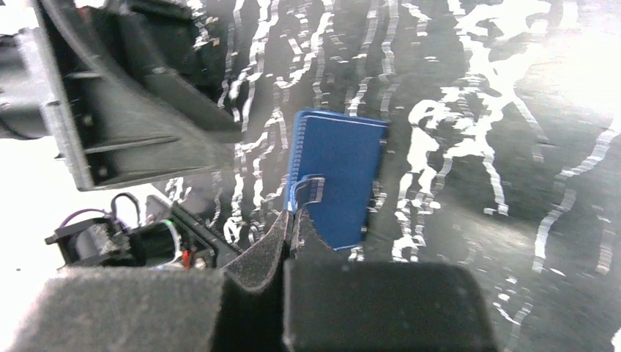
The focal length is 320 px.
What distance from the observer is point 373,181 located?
0.841ft

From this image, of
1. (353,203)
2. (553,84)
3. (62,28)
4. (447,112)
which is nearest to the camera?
(62,28)

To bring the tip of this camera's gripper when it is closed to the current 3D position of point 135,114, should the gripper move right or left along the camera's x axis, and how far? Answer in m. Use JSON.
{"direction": "left", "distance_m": 0.092}

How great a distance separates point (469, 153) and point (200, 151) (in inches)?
6.85

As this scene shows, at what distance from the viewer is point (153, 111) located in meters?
0.18

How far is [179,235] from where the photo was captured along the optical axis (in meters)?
0.47

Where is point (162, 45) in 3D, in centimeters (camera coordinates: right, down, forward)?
(-16.7, -15.1, 35.6)

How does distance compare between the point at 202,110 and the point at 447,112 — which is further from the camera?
the point at 202,110

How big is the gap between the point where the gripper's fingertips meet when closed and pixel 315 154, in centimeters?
7.1

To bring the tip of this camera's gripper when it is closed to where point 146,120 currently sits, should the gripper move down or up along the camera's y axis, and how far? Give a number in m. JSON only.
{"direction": "up", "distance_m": 0.051}

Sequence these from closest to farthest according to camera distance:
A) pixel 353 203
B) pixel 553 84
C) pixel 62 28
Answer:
pixel 62 28, pixel 553 84, pixel 353 203

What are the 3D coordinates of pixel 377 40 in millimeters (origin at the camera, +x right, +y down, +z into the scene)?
(50, -105, 240)

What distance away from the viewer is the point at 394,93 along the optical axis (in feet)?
0.78

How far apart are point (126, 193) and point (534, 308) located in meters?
0.62

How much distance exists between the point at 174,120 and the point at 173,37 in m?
0.24

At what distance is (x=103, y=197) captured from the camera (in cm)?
64.6

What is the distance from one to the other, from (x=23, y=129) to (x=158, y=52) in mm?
103

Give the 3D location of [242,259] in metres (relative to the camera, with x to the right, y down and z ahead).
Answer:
(-0.019, 0.022, 0.088)

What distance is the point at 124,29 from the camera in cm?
23.1

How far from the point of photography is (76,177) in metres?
0.17

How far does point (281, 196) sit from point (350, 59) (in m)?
0.15

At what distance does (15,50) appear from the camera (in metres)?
0.18

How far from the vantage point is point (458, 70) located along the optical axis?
0.21m

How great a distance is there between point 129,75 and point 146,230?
0.27 metres

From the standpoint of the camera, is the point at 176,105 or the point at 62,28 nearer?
the point at 62,28

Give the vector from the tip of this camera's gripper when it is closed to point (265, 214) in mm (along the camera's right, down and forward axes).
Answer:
(-42, 21, 200)

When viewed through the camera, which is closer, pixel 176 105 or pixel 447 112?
pixel 447 112
